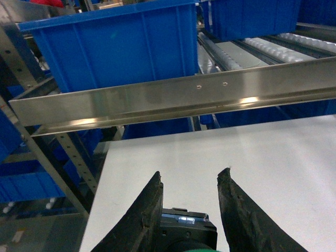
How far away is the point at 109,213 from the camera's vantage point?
436 millimetres

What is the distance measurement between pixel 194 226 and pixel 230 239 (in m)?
0.050

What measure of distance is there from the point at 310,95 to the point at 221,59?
0.293m

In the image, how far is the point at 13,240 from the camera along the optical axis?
1.164 m

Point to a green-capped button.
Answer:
(202, 250)

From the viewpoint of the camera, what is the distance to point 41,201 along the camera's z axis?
1.050 meters

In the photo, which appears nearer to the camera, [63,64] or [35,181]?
[63,64]

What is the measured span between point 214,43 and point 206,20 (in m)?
0.164

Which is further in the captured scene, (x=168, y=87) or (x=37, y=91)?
(x=37, y=91)

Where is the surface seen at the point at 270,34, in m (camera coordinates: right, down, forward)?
(0.431, -0.413, 0.899)

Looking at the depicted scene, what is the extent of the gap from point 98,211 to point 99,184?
6.9 centimetres

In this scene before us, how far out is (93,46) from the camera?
1.413 ft

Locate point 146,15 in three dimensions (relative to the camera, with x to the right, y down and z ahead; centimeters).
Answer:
(-4.5, -22.1, 40.4)

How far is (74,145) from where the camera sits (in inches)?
30.31

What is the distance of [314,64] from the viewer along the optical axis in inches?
18.13

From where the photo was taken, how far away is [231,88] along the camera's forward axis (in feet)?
1.595

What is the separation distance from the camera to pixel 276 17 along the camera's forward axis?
862 millimetres

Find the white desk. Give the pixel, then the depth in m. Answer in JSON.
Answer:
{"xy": [273, 157], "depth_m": 0.488}
